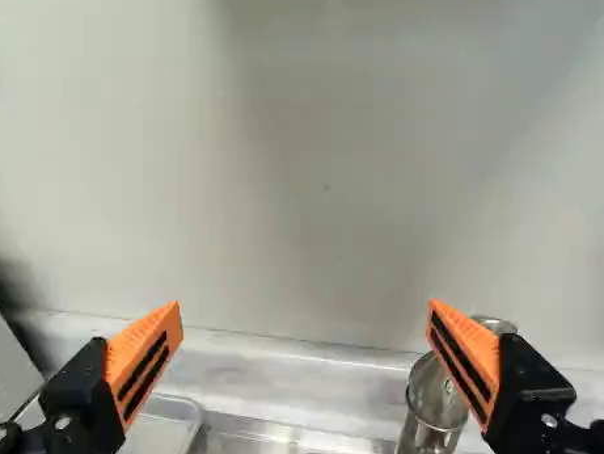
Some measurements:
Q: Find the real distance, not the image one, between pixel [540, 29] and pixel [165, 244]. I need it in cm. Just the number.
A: 38.0
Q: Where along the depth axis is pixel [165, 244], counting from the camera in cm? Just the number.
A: 35.4
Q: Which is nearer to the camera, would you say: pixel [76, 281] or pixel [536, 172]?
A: pixel [536, 172]
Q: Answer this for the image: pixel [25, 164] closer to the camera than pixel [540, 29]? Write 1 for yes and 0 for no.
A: 0
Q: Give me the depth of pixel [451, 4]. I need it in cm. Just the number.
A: 21.5
